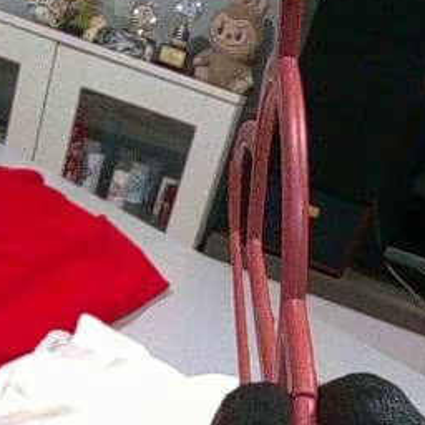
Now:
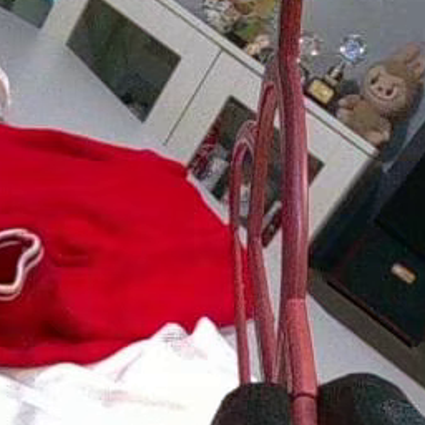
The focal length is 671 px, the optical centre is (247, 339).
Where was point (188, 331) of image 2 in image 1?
[72, 333]
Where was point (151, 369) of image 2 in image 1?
[32, 381]
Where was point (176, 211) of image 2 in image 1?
[36, 216]
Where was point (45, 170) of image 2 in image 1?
out of view
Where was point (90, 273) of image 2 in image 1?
out of view
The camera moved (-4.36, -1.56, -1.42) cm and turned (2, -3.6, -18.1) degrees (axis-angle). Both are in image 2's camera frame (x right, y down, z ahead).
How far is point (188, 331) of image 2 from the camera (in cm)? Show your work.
Same point in image 1: (72, 333)
Lens distortion: small
Corrected for the turn = (72, 333) rotated by (-2, 3.6, 18.1) degrees = (123, 309)
Disparity in x = 123 - 188 = -65 px
Pixels from centre = 123 - 247 = -124 px
Depth = (focal length * move right - pixels from centre * move ahead) / disparity = (671 * (-4.36) - (-124) * (-1.42)) / (-65) = (-2925.56 - 176.08) / (-65) = -3101.64 / (-65) = 47.7 cm
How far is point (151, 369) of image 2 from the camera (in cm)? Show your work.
Same point in image 1: (32, 381)
Lens distortion: small
Corrected for the turn = (32, 381) rotated by (-2, 3.6, 18.1) degrees = (71, 342)
Disparity in x = 71 - 151 = -80 px
Pixels from centre = 71 - 247 = -176 px
Depth = (focal length * move right - pixels from centre * move ahead) / disparity = (671 * (-4.36) - (-176) * (-1.42)) / (-80) = (-2925.56 - 249.92) / (-80) = -3175.48 / (-80) = 39.7 cm
